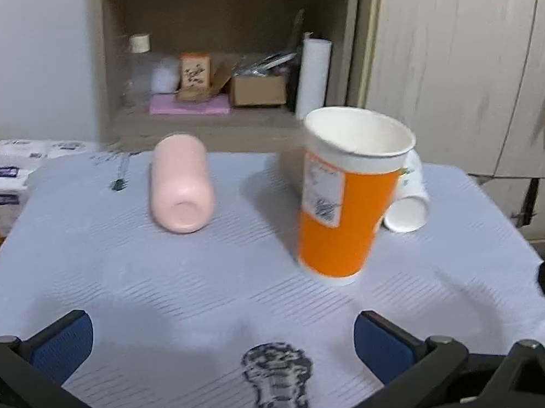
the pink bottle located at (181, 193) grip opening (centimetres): 6
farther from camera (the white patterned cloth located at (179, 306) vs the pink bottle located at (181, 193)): pink bottle
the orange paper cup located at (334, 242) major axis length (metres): 0.14
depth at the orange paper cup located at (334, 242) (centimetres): 31
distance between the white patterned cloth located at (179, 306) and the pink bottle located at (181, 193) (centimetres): 10
